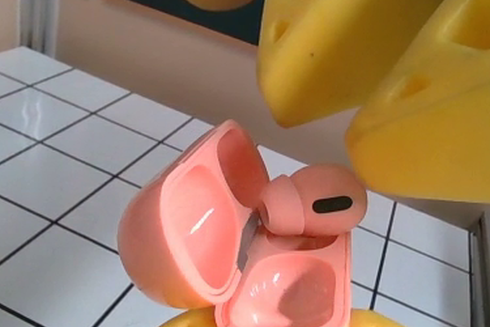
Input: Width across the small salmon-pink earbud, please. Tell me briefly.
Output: I'd put it at 1.4 centimetres.
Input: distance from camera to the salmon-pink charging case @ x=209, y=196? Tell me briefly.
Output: Around 9.4 centimetres.
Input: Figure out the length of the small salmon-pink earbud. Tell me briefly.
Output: close to 2.1 centimetres
